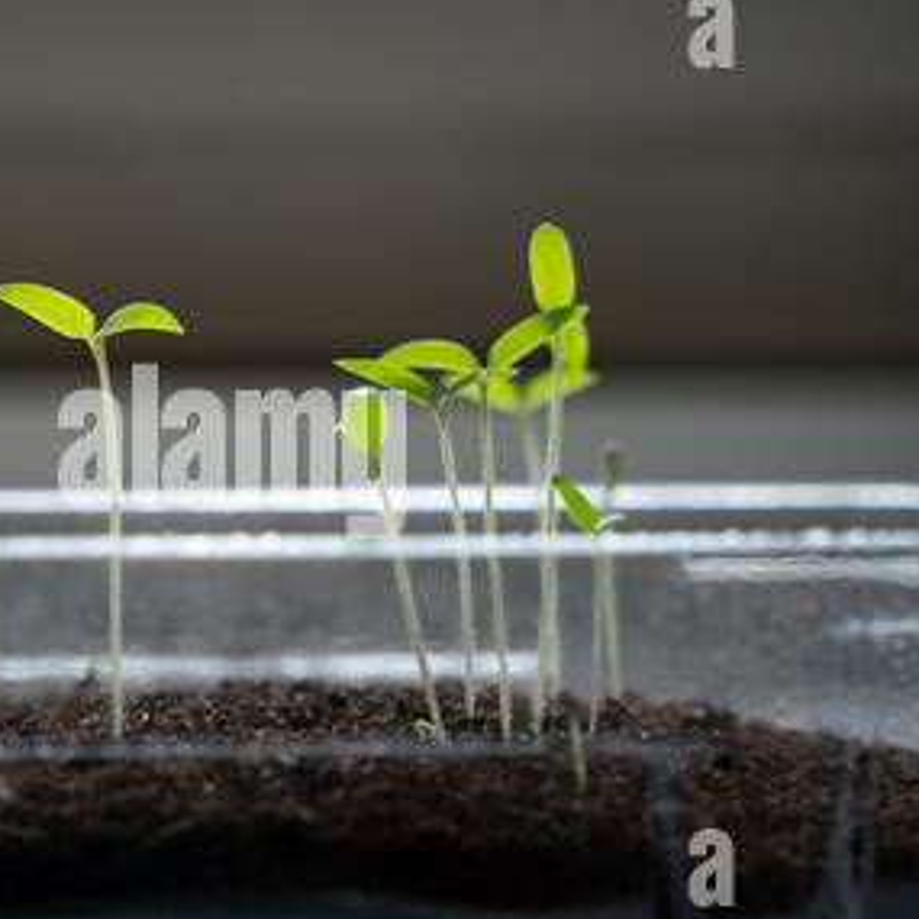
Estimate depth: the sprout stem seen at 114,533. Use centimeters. Around 28.1 cm.
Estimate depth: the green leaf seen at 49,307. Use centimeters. Around 27.2 cm.
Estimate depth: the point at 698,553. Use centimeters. Around 29.0 cm.
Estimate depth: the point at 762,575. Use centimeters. Around 28.3 cm.
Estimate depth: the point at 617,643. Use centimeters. Around 30.3 cm.
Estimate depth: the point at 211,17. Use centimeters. Around 36.1 cm.
